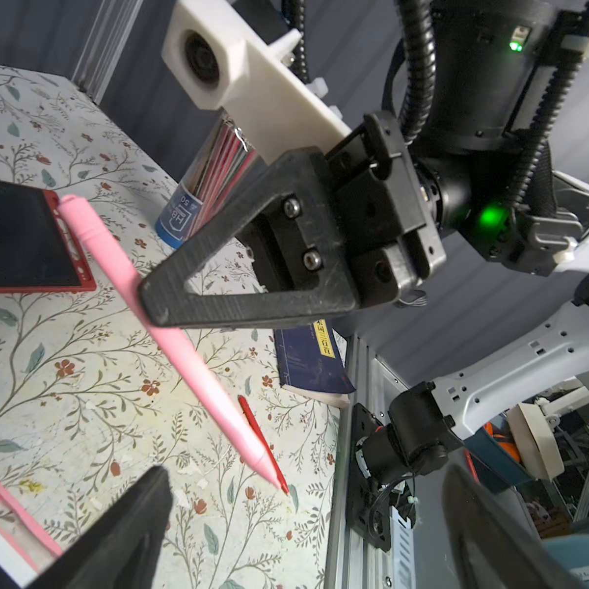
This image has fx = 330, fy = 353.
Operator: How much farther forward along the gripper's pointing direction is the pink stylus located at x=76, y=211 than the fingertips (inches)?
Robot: Roughly 1.5 in
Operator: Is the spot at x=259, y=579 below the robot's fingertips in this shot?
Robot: Yes
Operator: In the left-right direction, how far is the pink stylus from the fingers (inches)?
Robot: Left: 2.7 in
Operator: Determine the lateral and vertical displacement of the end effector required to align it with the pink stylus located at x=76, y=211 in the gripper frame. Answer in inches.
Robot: Left: 2.7 in and up: 2.5 in
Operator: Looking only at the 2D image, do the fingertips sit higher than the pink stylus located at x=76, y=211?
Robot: No
